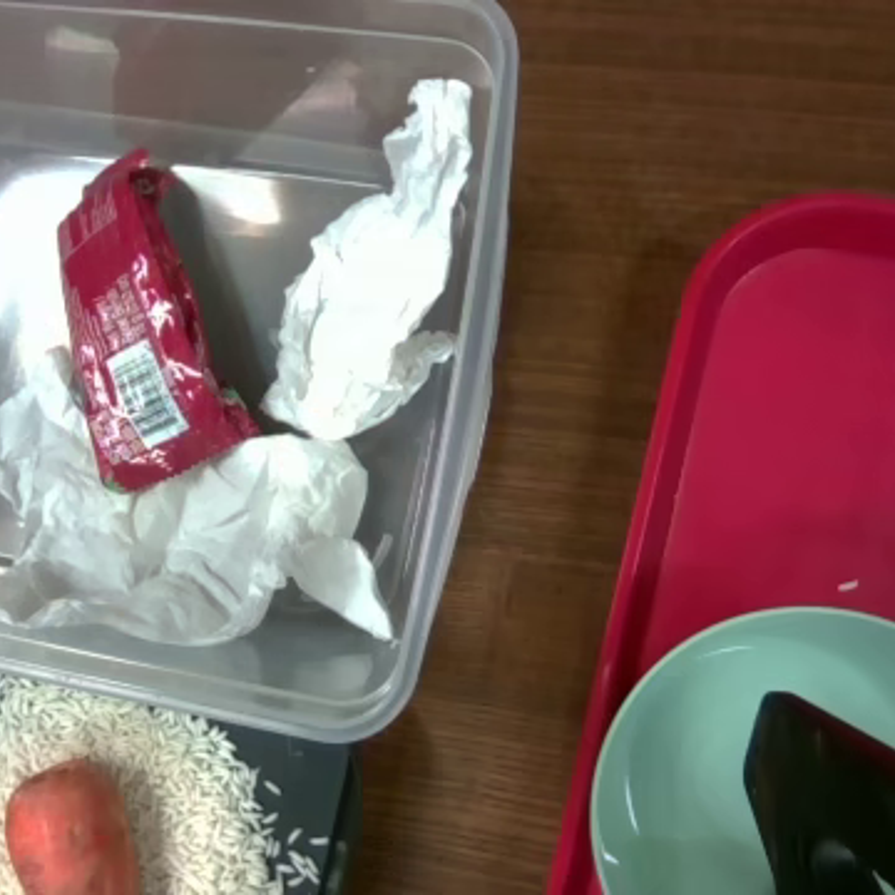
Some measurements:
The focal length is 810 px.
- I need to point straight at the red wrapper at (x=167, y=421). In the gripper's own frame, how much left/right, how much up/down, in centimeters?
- left: 6.3 cm, then down: 3.5 cm
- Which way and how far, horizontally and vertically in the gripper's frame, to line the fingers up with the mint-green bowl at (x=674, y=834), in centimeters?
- right: 10.1 cm, then down: 15.3 cm
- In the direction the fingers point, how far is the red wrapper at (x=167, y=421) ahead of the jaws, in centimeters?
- approx. 16.9 cm
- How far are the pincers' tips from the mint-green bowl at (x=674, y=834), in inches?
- approx. 8.4 in
